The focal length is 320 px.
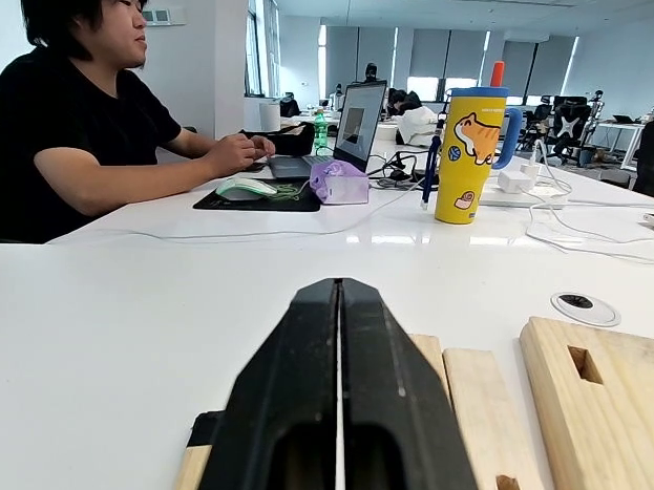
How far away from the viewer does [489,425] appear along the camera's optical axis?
0.17 m

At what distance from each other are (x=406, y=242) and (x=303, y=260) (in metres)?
0.16

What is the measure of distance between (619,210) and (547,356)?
0.64m

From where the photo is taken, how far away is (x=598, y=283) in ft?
1.18

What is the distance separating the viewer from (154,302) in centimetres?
31.4

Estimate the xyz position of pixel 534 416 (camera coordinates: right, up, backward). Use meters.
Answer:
(0.134, -0.110, -0.196)

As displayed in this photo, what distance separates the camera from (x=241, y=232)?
496mm

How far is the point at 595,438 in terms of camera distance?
0.16 meters

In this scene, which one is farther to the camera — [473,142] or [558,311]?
[473,142]

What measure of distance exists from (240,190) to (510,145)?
1.659 feet

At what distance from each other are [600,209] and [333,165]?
1.815 feet

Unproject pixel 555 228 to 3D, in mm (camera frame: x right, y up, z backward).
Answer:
(386, 28, -533)

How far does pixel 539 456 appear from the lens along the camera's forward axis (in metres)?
0.17

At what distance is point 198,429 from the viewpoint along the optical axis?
174mm

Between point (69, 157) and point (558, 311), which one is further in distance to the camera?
point (69, 157)

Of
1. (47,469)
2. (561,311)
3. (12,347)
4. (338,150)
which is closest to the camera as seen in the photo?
(47,469)

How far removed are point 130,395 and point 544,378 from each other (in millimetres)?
275

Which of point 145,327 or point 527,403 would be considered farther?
point 145,327

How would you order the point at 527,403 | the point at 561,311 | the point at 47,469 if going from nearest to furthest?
the point at 47,469 → the point at 527,403 → the point at 561,311

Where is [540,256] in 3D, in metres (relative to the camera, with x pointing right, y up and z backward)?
(0.289, -0.016, -0.427)

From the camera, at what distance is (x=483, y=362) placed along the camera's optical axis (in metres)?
0.21

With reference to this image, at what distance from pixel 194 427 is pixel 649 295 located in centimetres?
46.0

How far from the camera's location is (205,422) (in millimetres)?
178
